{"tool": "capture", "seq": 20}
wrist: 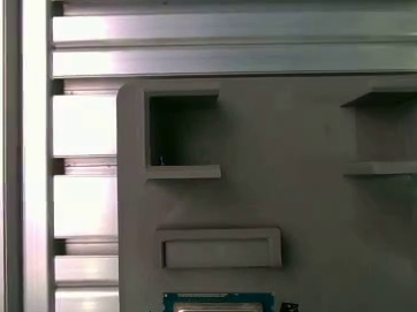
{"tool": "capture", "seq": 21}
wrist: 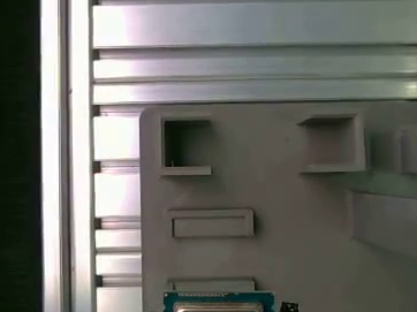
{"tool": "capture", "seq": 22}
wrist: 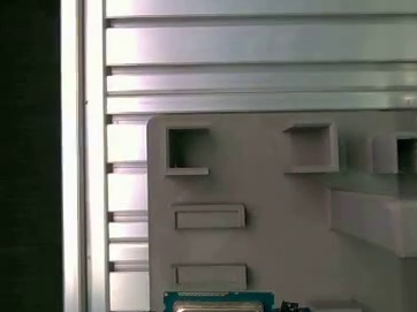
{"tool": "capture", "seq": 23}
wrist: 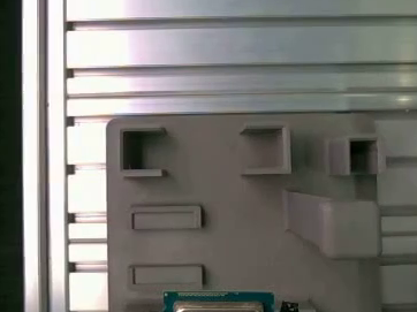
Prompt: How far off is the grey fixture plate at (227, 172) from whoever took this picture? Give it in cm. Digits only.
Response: 37.1

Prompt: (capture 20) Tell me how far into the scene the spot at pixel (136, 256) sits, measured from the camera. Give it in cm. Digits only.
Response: 21.8

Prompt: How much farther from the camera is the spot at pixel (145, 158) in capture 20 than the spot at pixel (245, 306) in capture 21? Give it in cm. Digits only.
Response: 2.9

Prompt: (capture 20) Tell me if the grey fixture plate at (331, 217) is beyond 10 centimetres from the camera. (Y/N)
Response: Y.

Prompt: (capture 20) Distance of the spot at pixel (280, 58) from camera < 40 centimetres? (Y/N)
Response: Y.

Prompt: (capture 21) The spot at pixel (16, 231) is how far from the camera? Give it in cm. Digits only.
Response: 115.1

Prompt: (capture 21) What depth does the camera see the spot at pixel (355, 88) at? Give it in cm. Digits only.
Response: 32.8

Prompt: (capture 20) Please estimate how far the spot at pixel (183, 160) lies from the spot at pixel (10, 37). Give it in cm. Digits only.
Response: 10.8

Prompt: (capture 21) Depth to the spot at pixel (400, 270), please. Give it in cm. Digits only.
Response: 31.8

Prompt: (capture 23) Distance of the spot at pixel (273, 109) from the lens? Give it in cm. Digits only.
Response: 38.2

